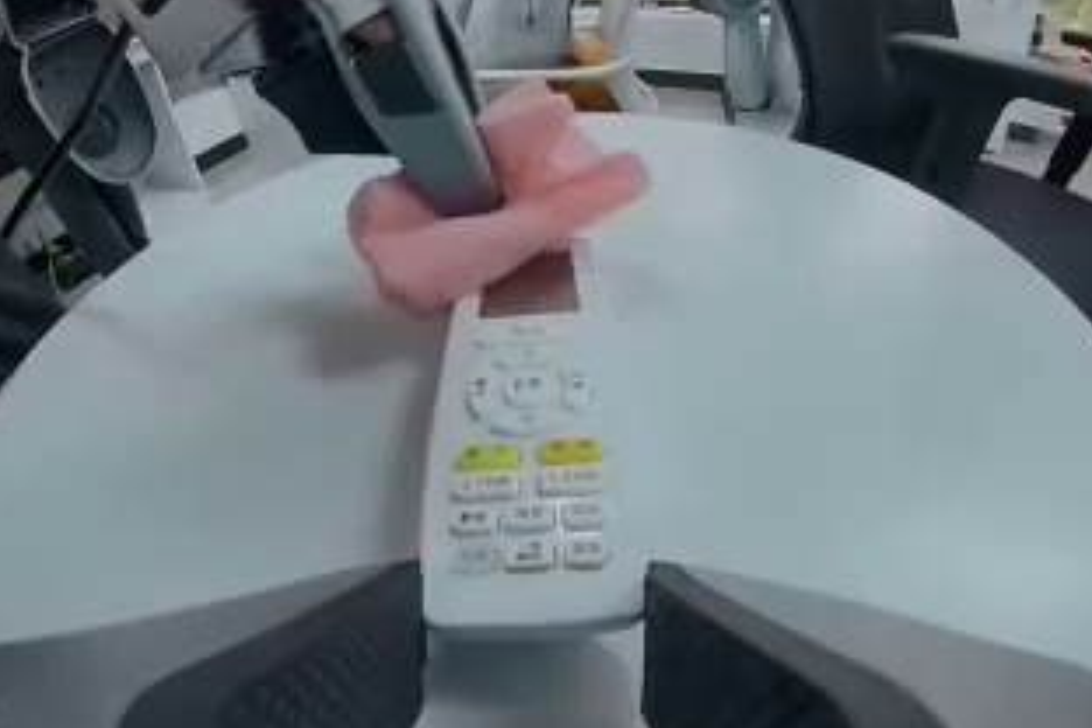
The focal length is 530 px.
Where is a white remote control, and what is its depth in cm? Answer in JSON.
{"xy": [533, 547], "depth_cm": 11.4}
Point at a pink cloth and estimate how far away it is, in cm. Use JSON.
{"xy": [558, 183], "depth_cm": 19.1}
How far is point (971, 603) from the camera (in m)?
0.104
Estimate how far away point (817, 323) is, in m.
0.189
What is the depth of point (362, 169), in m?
0.331
